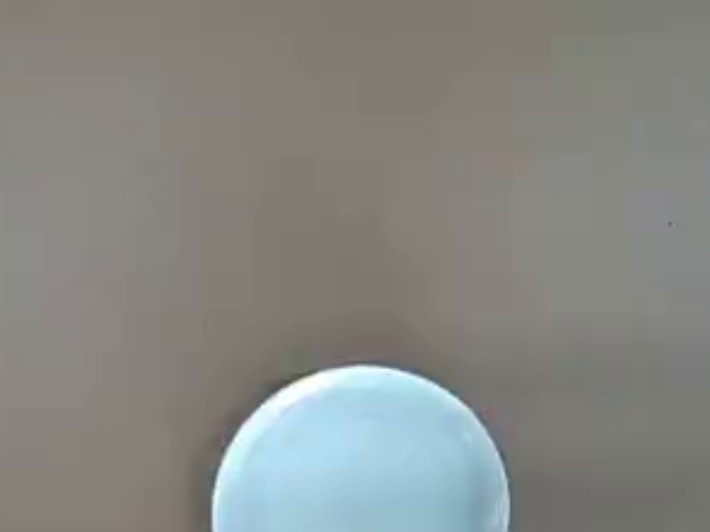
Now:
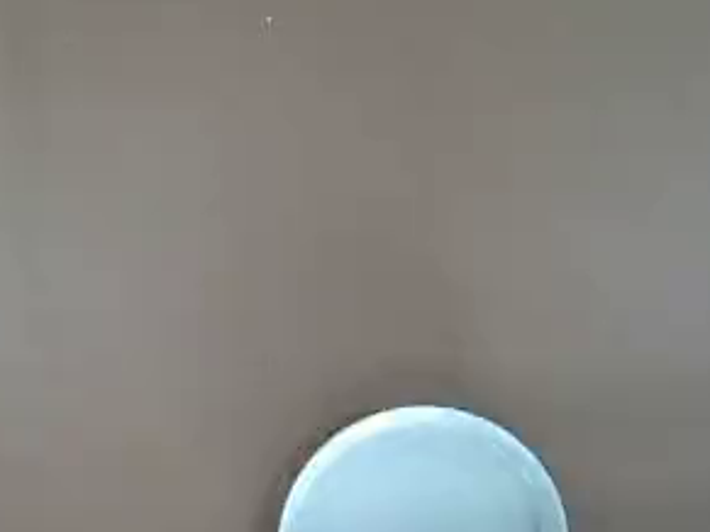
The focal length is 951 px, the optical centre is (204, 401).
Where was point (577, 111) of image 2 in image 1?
[522, 59]
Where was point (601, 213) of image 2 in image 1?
[545, 167]
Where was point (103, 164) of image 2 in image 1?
[26, 110]
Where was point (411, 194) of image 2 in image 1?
[351, 144]
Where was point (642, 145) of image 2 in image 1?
[588, 96]
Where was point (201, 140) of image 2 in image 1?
[130, 85]
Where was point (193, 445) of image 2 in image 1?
[124, 408]
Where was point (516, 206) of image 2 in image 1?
[458, 158]
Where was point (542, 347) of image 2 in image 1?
[484, 306]
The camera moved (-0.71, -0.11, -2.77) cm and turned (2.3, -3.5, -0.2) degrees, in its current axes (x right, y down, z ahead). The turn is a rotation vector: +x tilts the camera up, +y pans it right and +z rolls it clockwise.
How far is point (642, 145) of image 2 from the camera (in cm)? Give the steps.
Same point in image 1: (588, 96)
Lens distortion: small
Corrected for the turn = (588, 96) rotated by (-2.3, 3.5, 0.2) degrees = (653, 131)
Disparity in y = 131 - 145 = -14 px
Pixels from centre = 131 - 401 = -270 px
Depth = (focal length * move down - pixels from centre * move ahead) / disparity = (951 * (-0.11) - (-270) * (-2.77)) / (-14) = (-104.61 - 747.9) / (-14) = -852.51 / (-14) = 60.9 cm
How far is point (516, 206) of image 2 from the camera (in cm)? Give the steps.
Same point in image 1: (458, 158)
Lens distortion: small
Corrected for the turn = (458, 158) rotated by (-2.3, 3.5, 0.2) degrees = (519, 195)
Disparity in y = 195 - 206 = -11 px
Pixels from centre = 195 - 401 = -206 px
Depth = (focal length * move down - pixels from centre * move ahead) / disparity = (951 * (-0.11) - (-206) * (-2.77)) / (-11) = (-104.61 - 570.62) / (-11) = -675.23 / (-11) = 61.4 cm
